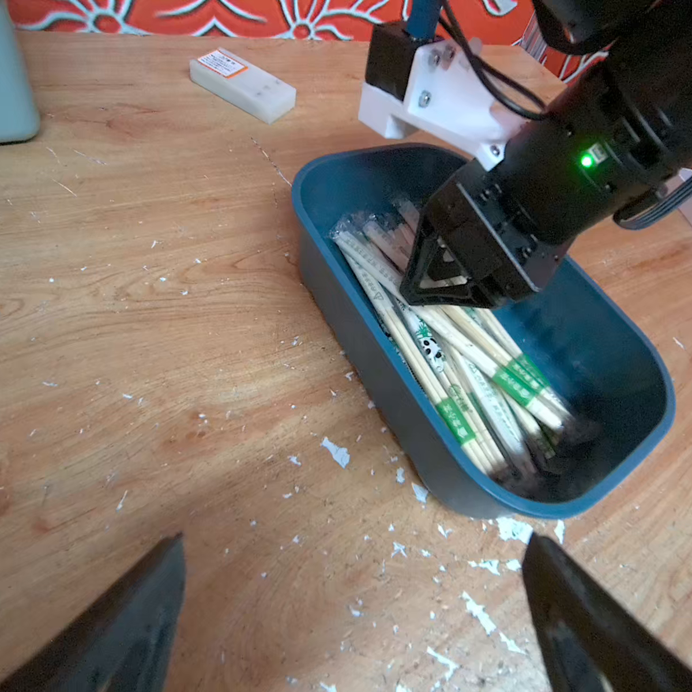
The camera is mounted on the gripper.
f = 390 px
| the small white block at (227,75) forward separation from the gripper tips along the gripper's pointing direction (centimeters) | 39.0 |
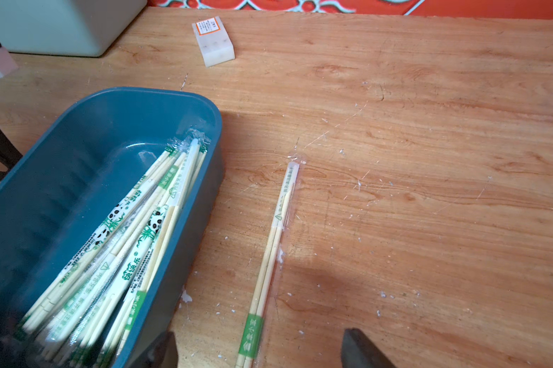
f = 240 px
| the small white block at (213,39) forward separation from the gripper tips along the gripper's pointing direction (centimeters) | 38.0 |
